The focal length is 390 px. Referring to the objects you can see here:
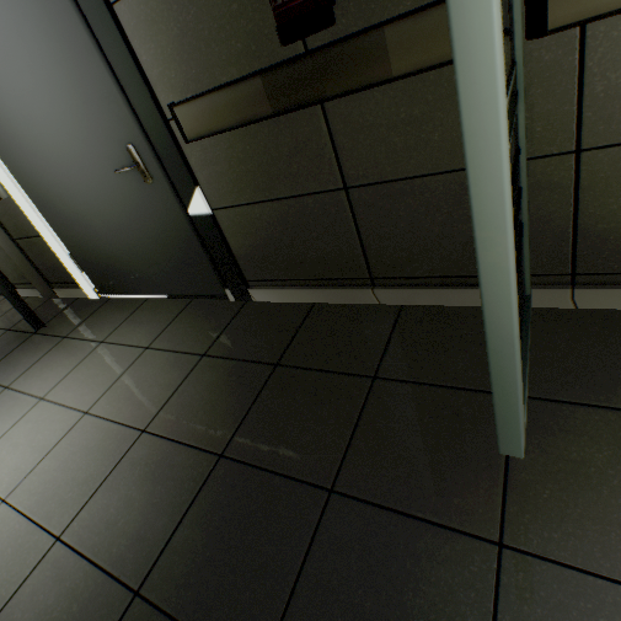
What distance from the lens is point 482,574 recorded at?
108 centimetres

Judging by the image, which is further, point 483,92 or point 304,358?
point 304,358

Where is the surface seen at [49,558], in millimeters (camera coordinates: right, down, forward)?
(-994, 940, 1484)

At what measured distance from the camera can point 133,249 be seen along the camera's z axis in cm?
265

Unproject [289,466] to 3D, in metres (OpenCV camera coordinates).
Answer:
(-0.08, 0.57, 1.48)

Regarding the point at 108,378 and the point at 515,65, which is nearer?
the point at 515,65

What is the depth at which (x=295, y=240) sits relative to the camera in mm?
2023

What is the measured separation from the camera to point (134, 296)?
3.10m

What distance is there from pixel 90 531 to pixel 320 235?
1582 mm

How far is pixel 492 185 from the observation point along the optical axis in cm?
76

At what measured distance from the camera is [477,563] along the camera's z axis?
1.10m

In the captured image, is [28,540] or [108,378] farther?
[108,378]

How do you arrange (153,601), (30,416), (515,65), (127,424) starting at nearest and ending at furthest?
(515,65) → (153,601) → (127,424) → (30,416)

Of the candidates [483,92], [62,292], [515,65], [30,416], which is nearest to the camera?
[483,92]

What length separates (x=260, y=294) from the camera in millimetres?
2398

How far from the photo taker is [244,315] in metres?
2.38

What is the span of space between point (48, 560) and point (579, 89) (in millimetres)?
2422

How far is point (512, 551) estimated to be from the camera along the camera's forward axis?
3.60 feet

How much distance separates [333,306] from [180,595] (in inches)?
54.9

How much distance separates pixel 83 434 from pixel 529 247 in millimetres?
2227

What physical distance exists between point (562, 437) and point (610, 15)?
46.3 inches

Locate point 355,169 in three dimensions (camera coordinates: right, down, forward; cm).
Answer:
(19, -59, 163)

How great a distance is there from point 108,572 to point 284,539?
65 cm
